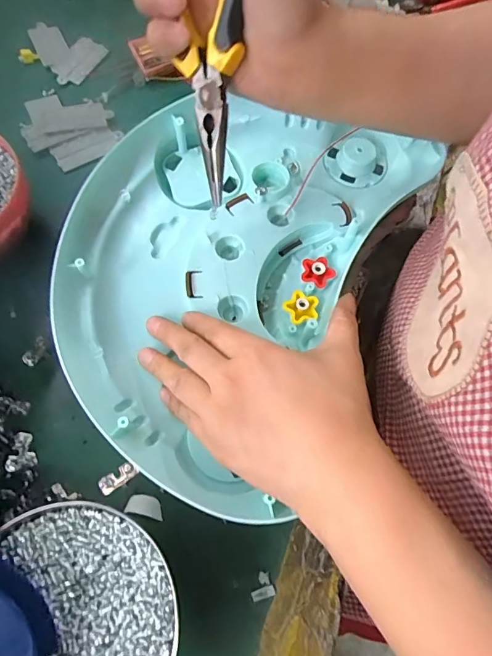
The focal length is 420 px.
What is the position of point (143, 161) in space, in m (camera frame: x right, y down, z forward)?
(-0.080, -0.131, 0.325)

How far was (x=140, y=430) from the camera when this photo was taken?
0.254m

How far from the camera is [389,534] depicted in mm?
174

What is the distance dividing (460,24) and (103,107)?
1.054 ft

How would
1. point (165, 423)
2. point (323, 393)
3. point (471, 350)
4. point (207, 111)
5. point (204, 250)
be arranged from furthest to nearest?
point (204, 250) → point (165, 423) → point (207, 111) → point (323, 393) → point (471, 350)

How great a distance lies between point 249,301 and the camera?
30.2 cm

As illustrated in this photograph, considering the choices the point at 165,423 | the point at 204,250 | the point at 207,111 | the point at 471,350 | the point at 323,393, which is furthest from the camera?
the point at 204,250

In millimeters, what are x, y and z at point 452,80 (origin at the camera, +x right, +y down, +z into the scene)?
(130, -155, 261)

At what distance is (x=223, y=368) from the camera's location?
236mm

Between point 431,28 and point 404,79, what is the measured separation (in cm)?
3.3

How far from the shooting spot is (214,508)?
0.221 meters

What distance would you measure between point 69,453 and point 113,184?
20.0cm

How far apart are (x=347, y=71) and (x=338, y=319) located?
13.9cm

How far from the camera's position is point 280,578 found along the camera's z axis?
0.902ft

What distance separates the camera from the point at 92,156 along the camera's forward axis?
39.9 centimetres

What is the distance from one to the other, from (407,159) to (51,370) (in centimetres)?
32.9

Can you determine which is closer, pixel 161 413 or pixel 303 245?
pixel 161 413

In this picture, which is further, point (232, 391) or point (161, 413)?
point (161, 413)

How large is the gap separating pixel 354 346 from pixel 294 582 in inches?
6.46

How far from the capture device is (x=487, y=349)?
6.70 inches

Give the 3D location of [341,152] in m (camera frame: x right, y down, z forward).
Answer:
(0.079, -0.146, 0.346)

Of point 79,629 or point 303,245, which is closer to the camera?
point 79,629

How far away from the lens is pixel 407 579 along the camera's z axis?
0.167 m
